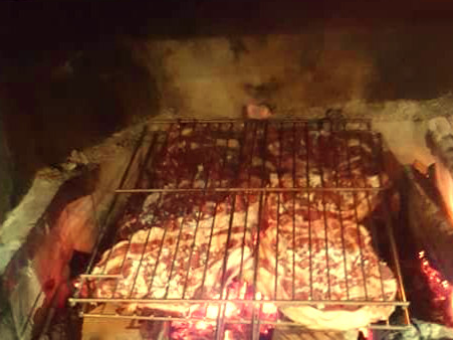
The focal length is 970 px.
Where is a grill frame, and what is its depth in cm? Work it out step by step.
Pixel: (258, 196)
Edges: (89, 260), (385, 175)
Apparent size = √((385 − 89)² + (260 − 175)²) = 308 px
Real size ≈ 40.9 cm
Distance = focal length × real size ÷ apparent size = 970 × 40.9 ÷ 308 = 128.8 cm
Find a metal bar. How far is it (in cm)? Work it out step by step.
Pixel: (232, 301)
Edges: (69, 301), (407, 301)
Apparent size = 407 − 69 = 338 px
Real size ≈ 37.0 cm
Distance = focal length × real size ÷ apparent size = 970 × 37.0 ÷ 338 = 106.2 cm
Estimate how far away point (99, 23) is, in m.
1.294
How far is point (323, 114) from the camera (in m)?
1.368
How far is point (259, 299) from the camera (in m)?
1.083
